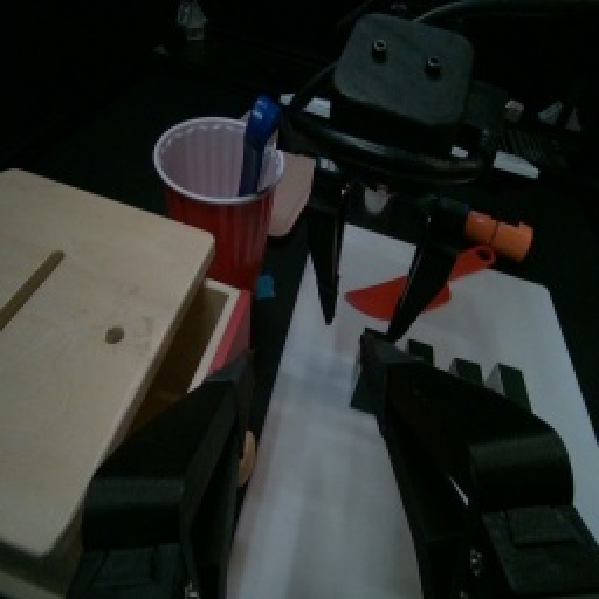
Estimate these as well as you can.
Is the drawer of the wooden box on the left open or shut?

The drawer is partly open.

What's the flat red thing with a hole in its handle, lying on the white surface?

A toy or plastic knife

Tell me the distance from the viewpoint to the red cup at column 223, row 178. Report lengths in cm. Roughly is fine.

30

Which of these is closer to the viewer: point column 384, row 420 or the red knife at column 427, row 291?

point column 384, row 420

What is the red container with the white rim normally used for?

Holding drinks

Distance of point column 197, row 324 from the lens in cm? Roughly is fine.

21

